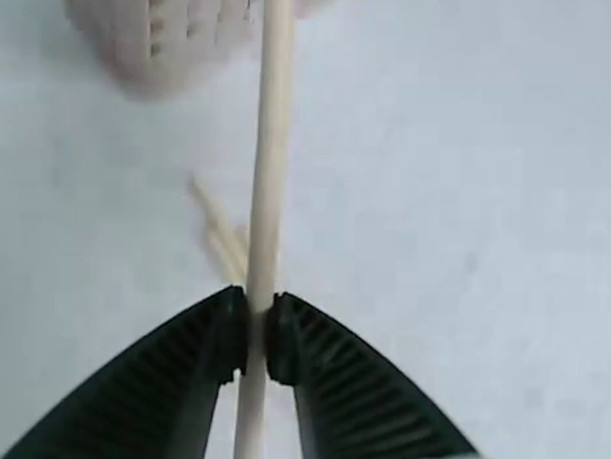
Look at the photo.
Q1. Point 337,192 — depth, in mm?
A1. Roughly 271 millimeters from the viewpoint.

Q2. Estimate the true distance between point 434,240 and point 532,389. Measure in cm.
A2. That's roughly 8 centimeters.

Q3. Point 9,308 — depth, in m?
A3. Roughly 0.23 meters from the viewpoint.

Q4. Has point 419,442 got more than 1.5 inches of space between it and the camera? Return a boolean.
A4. True

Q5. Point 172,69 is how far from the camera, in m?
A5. Maybe 0.25 meters.

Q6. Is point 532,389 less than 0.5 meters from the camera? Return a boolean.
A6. True

